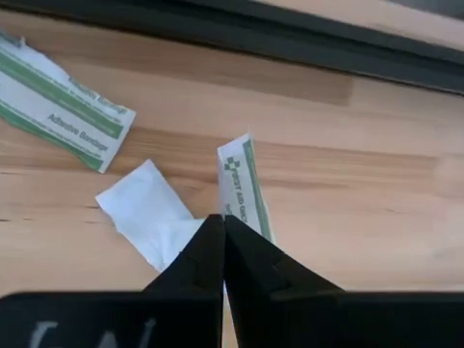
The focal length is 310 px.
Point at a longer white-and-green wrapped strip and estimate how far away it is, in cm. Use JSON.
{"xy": [19, 87], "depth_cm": 13.1}
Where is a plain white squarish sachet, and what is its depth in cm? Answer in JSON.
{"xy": [150, 215], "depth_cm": 15.6}
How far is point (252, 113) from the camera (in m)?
0.155
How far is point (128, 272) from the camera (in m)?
0.164
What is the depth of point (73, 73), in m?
0.134
